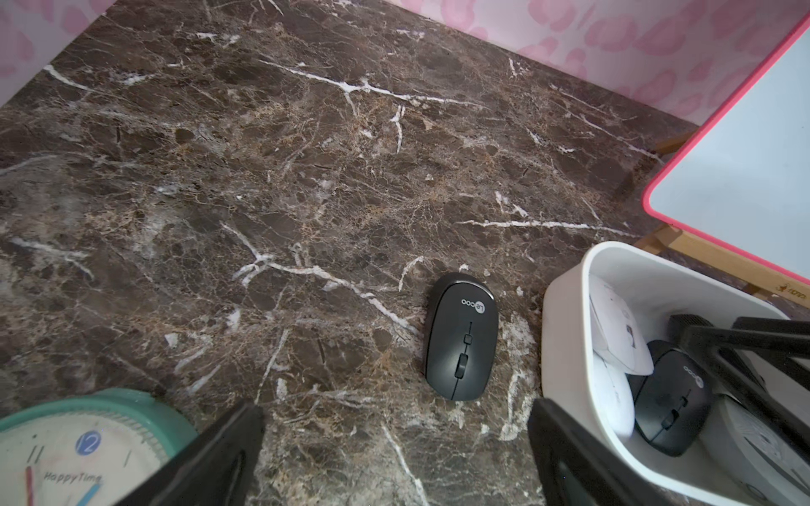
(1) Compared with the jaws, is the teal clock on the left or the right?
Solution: Left
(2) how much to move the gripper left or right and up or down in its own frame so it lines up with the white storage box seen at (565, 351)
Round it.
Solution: Right: 13 cm, down: 7 cm
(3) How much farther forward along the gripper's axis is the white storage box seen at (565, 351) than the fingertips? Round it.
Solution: 10 cm
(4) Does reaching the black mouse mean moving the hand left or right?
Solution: Right
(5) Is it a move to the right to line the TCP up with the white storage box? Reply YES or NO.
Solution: YES
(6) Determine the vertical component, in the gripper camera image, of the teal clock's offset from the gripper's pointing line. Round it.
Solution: Down: 6 cm
